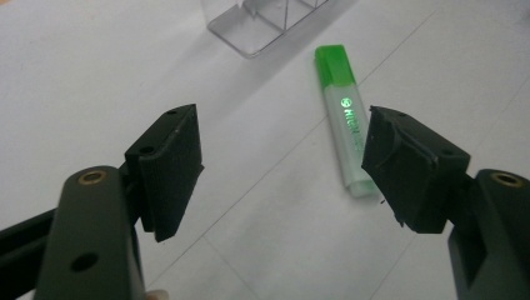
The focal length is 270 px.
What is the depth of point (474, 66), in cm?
22.0
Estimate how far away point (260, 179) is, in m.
0.18
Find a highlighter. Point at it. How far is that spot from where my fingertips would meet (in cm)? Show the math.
Where the fingertips would meet: at (277, 138), depth ≈ 10.8 cm
Highlighter: at (348, 120), depth ≈ 18.2 cm
Forward = object depth - fingertip depth = 18.2 - 10.8 = 7.4 cm
Right of the fingertips ≈ 5.1 cm
Down from the fingertips ≈ -1.5 cm
Straight-line distance = √(forward² + right² + down²) = √(7.4² + 5.1² + (-1.5)²) = 9.1 cm
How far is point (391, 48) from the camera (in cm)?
22.9
